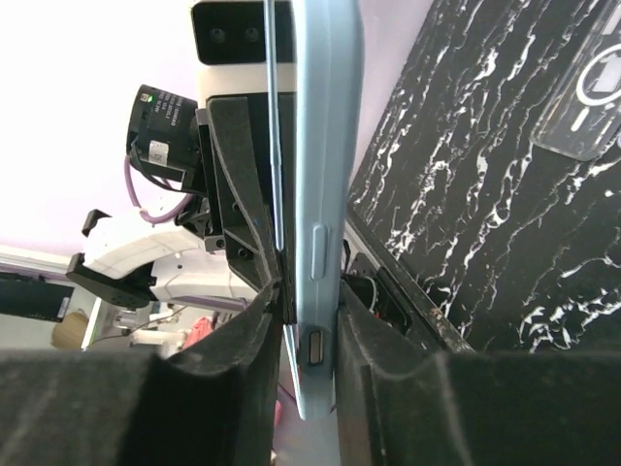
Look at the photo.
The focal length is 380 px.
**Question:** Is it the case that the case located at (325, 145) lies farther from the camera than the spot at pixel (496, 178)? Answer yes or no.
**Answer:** no

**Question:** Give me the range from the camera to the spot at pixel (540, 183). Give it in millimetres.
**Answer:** approximately 378 mm

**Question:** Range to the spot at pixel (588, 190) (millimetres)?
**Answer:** approximately 333 mm

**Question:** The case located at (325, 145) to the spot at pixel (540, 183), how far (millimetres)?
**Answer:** approximately 374 mm

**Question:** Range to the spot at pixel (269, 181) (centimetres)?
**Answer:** approximately 20.6 cm

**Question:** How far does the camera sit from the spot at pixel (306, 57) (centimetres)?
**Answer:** approximately 7.3 cm

